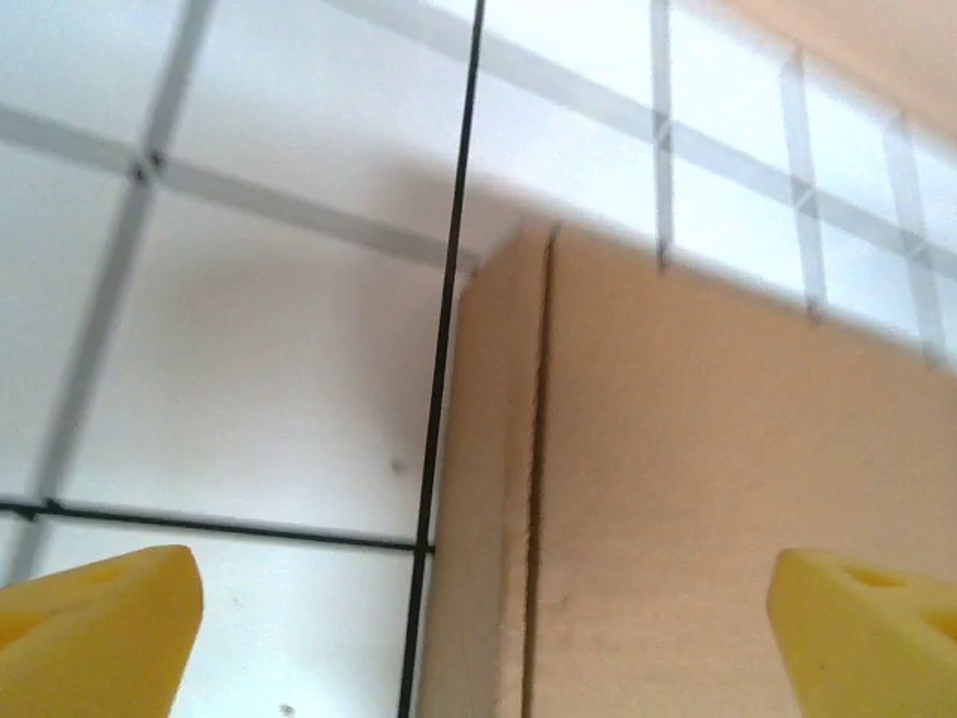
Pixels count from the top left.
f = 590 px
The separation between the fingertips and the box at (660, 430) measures 9.5 cm.
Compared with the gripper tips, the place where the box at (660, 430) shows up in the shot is higher.
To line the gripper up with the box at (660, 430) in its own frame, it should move 5.2 cm right and 2.2 cm down.
